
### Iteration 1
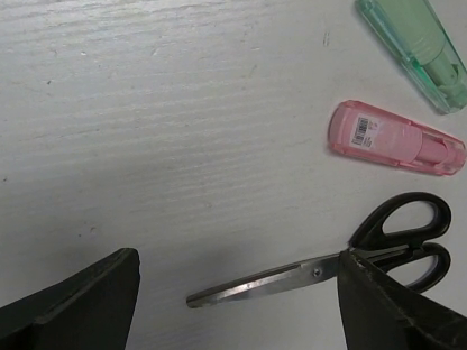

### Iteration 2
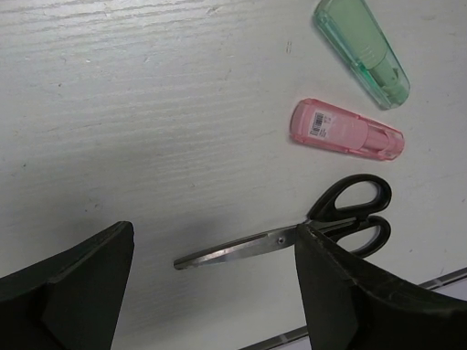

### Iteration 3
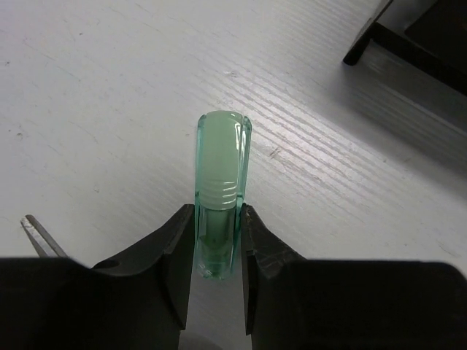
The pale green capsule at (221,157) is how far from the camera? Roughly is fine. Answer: 14 cm
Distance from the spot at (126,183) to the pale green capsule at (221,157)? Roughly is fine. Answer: 6 cm
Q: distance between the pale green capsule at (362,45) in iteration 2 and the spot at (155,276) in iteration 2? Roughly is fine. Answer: 19 cm
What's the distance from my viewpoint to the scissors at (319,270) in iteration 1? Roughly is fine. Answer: 24 cm
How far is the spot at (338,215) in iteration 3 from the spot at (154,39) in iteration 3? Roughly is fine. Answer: 14 cm
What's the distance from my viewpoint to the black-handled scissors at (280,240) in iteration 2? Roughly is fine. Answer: 24 cm
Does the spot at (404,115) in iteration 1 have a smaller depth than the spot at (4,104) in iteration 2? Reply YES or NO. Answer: NO
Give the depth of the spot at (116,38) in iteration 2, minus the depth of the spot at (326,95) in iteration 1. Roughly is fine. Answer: -4 cm
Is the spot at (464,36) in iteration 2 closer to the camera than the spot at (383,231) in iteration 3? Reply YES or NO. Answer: NO
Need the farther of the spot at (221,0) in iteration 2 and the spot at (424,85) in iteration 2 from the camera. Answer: the spot at (424,85) in iteration 2
